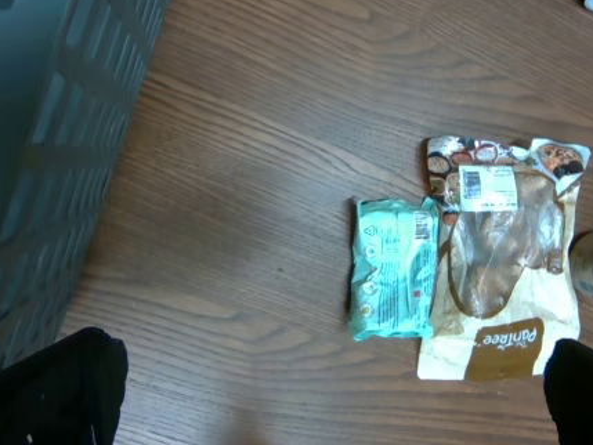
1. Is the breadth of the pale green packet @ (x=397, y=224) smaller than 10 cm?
Yes
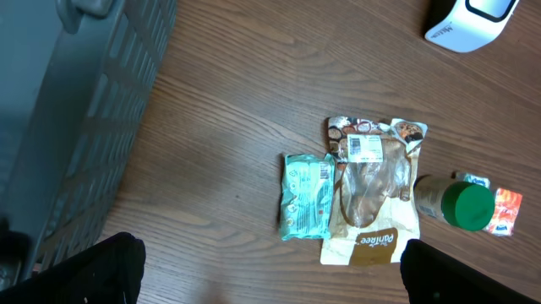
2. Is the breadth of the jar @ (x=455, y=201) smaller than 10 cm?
Yes
